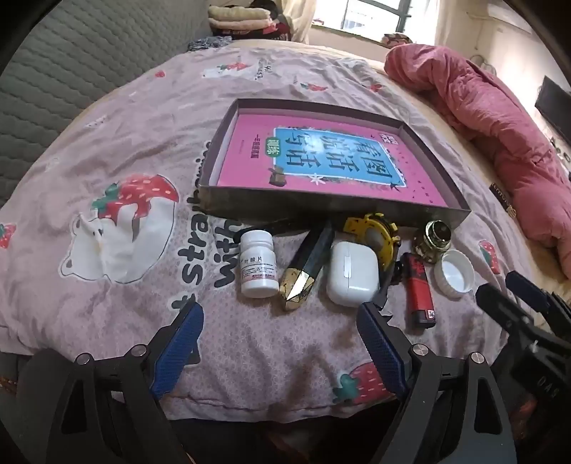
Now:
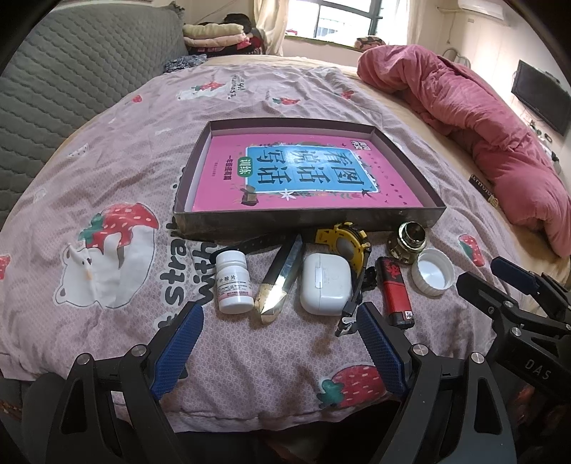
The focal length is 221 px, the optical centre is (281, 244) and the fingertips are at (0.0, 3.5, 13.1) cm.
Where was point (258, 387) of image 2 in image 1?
[275, 378]
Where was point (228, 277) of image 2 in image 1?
[254, 258]
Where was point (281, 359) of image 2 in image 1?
[303, 349]
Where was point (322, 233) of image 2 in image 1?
[352, 222]
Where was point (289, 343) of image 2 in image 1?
[312, 333]
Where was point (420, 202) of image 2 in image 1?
[445, 202]
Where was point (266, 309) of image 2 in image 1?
[292, 295]
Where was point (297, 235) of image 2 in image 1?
[327, 220]
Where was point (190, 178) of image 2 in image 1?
[216, 153]
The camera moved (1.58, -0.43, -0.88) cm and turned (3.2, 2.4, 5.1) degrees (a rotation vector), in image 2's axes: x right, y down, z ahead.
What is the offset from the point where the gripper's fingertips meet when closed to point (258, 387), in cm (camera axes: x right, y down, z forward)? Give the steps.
Same point in image 1: (275, 378)
Lens distortion: too large to triangulate
Depth by eye ≈ 13.8 cm
Right of the camera ≈ -1.8 cm
Down from the camera ≈ 10.6 cm
Offset = (right, down, depth) − fingertips = (-1.8, 10.6, 13.8) − (0.0, 3.5, 13.1) = (-1.8, 7.1, 0.7) cm
Between the fingers? no
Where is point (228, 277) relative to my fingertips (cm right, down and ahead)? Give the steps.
Same point in image 1: (254, 258)
Lens distortion: too large to triangulate
Depth by eye ≈ 16.5 cm
Right of the camera = (x − centre x) × depth / focal length = (228 − 281) × 16.5 / 221 = -4.0 cm
Down from the camera = (y − centre y) × depth / focal length = (277 − 244) × 16.5 / 221 = 2.5 cm
Offset = (right, down, depth) − fingertips = (-4.0, 2.5, 16.5) − (0.0, 3.5, 13.1) = (-4.0, -1.0, 3.4) cm
Between the fingers? no
